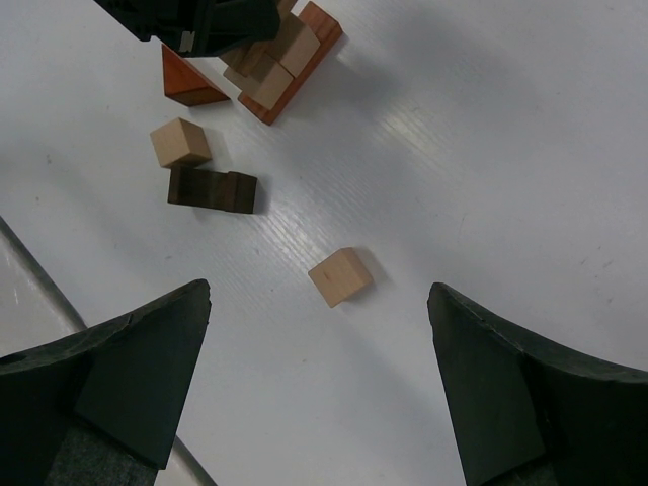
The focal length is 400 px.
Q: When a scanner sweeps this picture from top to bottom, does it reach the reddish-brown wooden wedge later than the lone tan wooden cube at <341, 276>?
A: No
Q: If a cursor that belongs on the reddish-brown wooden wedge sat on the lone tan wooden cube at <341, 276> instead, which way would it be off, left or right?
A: Right
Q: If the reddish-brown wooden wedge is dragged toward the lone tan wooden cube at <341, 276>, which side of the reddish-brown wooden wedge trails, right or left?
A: Left
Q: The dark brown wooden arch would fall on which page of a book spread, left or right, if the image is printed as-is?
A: Left
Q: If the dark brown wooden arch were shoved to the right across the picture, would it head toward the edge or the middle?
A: The middle
